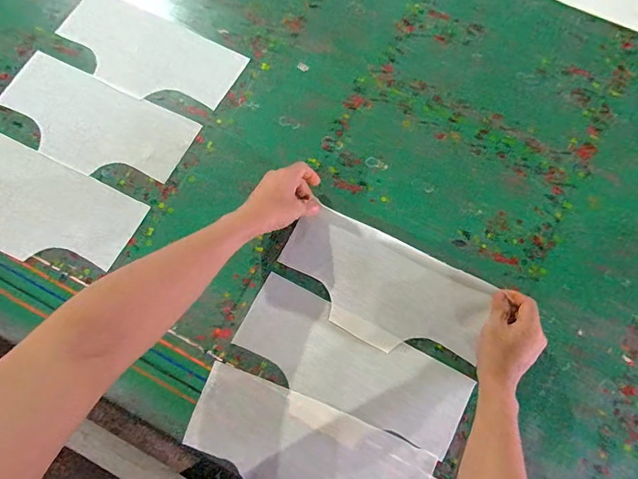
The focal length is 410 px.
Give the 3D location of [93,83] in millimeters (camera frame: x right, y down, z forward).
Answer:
(-379, -259, 696)

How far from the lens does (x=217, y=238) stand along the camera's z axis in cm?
48.6

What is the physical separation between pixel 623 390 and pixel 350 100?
0.564 meters

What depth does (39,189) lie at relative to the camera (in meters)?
0.609

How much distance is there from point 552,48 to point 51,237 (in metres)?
0.851

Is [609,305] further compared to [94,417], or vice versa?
[609,305]

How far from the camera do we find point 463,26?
0.724 metres

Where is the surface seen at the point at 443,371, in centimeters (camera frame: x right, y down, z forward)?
(16.8, 18.0, 54.3)

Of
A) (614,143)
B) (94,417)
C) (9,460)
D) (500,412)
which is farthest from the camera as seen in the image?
(614,143)

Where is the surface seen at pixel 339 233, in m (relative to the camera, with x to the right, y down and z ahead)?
(0.029, -0.007, 0.582)

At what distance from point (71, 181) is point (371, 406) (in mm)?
542

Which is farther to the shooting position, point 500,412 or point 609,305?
point 609,305

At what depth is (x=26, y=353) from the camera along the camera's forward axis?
33.1 centimetres

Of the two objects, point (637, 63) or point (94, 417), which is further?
point (637, 63)

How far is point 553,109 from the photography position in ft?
2.209

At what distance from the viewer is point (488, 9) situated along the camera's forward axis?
735mm

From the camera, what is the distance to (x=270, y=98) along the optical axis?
676mm

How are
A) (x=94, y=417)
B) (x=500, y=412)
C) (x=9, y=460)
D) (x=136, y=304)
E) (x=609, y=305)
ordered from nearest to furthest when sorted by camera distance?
(x=9, y=460)
(x=136, y=304)
(x=500, y=412)
(x=94, y=417)
(x=609, y=305)

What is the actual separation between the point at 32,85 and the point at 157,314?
512 mm

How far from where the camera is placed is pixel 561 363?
1.765 feet

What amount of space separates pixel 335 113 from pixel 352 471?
51.7 centimetres

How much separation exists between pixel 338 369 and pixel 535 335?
24.7 cm

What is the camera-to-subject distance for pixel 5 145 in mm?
631
